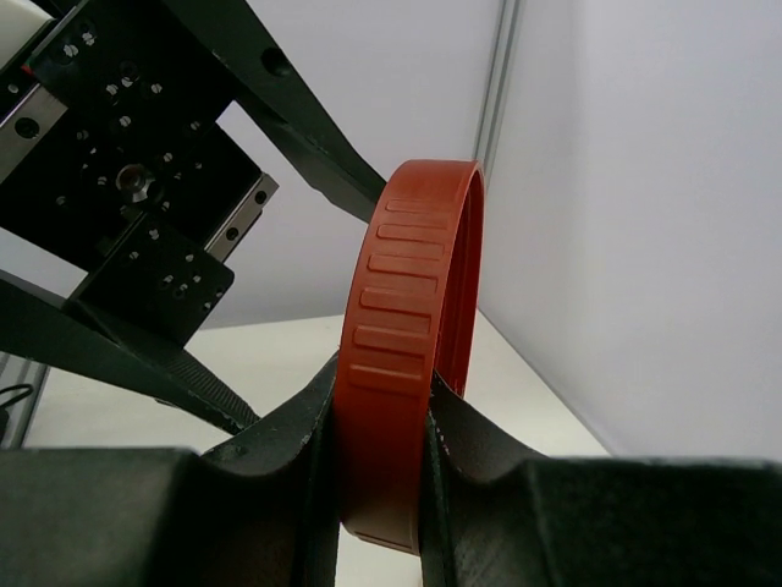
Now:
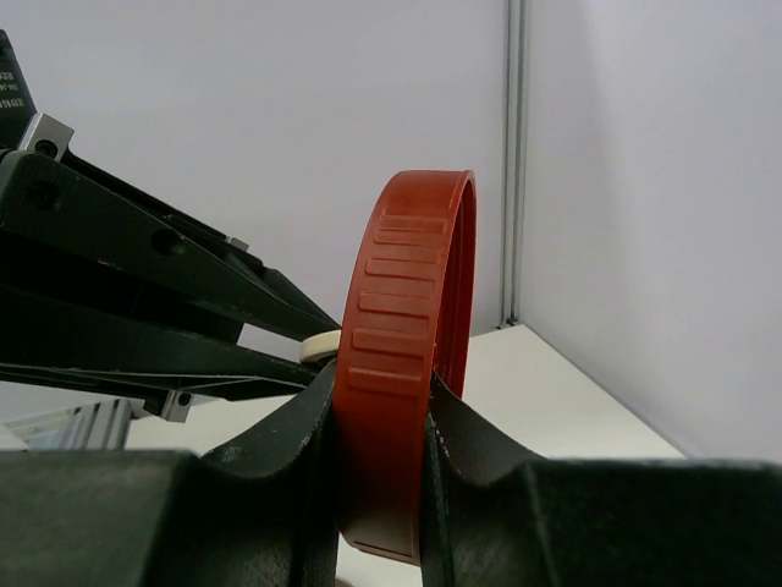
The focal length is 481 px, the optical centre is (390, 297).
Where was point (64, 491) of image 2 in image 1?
on the gripper
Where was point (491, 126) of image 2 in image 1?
[471, 101]
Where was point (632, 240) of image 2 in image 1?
[586, 236]
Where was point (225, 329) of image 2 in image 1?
moved
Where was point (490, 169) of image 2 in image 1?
[463, 144]
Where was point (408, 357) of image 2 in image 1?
moved
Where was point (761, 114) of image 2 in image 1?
[722, 137]
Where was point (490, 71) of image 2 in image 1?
[479, 45]
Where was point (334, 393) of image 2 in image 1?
on the gripper
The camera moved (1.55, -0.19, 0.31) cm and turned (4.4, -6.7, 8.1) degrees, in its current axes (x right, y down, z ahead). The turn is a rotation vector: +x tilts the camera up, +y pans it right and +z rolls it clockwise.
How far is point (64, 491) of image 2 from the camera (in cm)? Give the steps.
Match in image 1: it moves with the camera, so can't triangulate
Depth ≈ 3.2 cm
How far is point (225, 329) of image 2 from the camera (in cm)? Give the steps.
Match in image 1: it moved, so can't triangulate
Depth ≈ 19.2 cm
